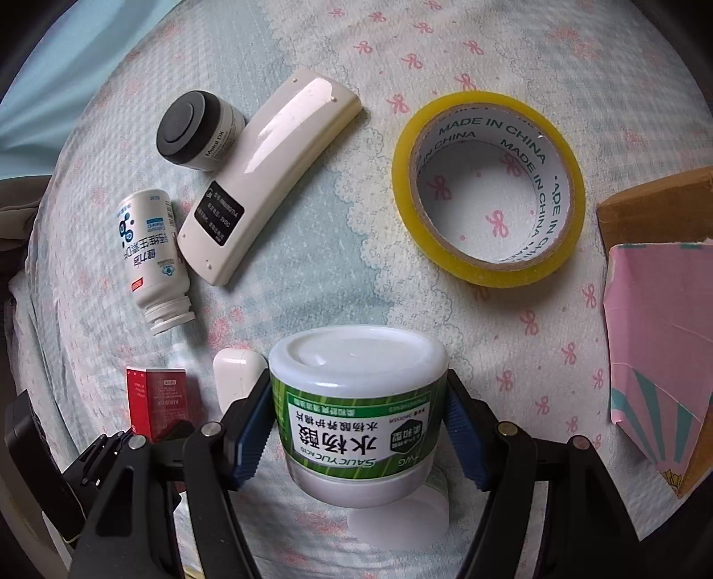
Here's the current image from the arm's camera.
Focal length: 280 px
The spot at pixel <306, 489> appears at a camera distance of 87mm.
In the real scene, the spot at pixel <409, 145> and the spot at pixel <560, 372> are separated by 159mm, point to point.
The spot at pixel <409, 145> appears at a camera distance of 104mm.
